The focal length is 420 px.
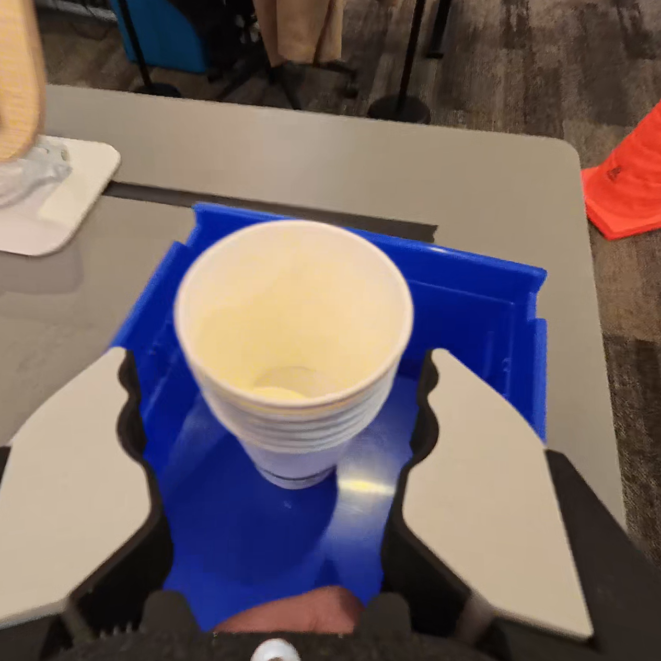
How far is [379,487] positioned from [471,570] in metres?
0.225

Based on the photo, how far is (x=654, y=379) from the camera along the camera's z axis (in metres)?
1.202

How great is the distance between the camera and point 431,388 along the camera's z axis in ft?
0.351

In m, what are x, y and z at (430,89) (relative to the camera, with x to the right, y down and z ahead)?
(0.392, -0.979, 1.959)

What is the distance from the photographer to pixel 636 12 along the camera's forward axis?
2.380 metres

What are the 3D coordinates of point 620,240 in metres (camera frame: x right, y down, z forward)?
(0.897, -0.262, 1.498)

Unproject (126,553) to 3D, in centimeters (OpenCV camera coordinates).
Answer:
(-3.2, 3.5, 5.8)

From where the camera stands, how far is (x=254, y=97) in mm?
1875

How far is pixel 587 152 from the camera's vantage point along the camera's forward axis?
1749 mm

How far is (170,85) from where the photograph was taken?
1.871 m

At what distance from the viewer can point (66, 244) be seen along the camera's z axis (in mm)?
386

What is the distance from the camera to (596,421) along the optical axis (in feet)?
1.038

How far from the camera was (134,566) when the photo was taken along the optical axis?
0.196ft

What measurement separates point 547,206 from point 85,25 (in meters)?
2.736

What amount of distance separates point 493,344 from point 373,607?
0.247 m
